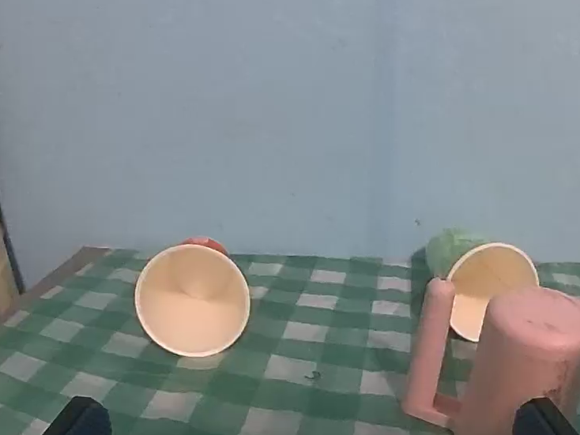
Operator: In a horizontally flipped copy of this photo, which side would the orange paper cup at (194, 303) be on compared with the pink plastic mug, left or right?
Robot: right
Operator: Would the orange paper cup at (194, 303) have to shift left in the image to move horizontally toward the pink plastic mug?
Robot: no
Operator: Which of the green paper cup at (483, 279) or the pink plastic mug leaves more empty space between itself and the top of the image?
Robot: the pink plastic mug
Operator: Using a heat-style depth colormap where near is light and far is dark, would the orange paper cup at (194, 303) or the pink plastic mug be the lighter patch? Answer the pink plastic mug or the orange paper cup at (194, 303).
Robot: the pink plastic mug
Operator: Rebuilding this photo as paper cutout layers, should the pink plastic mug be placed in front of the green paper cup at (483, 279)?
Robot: yes
